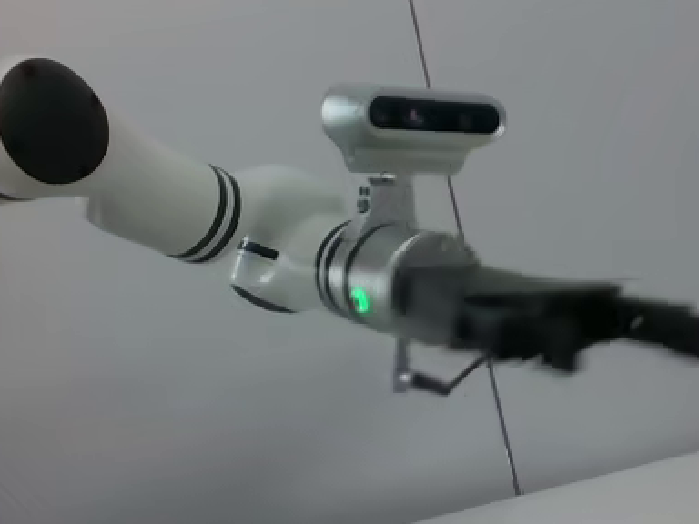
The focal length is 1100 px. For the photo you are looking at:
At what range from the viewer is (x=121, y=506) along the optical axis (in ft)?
2.83

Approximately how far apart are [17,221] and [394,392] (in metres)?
0.31

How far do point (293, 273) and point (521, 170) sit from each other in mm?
325

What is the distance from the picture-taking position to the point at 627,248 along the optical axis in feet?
2.85

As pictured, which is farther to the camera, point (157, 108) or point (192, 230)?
point (157, 108)

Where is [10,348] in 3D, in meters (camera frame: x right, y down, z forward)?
(-0.255, 0.065, 0.855)

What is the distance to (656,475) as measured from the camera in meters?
0.82

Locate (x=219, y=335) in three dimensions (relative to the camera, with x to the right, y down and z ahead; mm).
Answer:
(-100, 57, 860)

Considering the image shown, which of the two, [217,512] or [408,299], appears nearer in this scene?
[408,299]

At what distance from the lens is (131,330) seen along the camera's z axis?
0.86m

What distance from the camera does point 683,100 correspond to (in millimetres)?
867

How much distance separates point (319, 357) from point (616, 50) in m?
0.34

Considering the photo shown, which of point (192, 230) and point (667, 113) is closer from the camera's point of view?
point (192, 230)

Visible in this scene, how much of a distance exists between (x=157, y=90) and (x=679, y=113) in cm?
41.0

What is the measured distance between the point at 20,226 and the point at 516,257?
0.38 meters

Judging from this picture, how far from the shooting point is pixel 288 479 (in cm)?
86.6

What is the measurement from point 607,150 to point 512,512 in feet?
0.96

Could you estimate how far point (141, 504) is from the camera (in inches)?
33.91

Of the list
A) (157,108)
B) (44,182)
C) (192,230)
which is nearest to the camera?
(44,182)

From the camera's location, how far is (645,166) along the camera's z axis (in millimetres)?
868

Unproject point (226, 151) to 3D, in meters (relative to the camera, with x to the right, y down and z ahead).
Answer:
(-0.094, -0.085, 0.854)

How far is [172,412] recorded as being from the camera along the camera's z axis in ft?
2.82

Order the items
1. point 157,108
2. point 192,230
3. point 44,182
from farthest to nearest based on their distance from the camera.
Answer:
point 157,108 > point 192,230 > point 44,182
